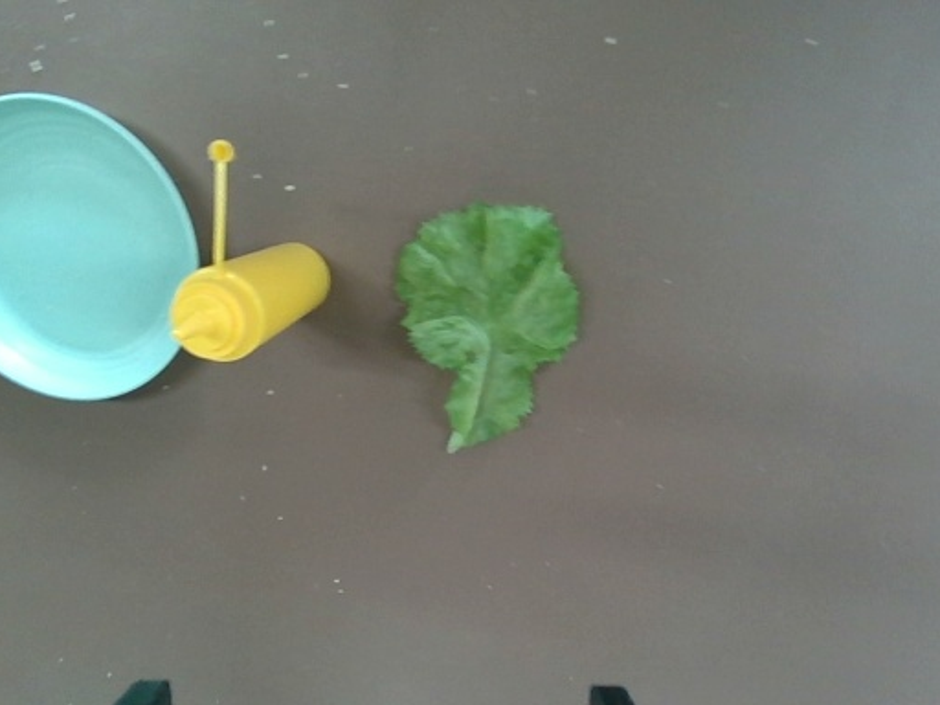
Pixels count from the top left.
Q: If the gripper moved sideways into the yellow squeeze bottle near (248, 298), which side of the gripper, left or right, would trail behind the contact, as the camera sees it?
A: right
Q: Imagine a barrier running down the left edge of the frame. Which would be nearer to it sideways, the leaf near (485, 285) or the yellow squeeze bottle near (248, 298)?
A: the yellow squeeze bottle
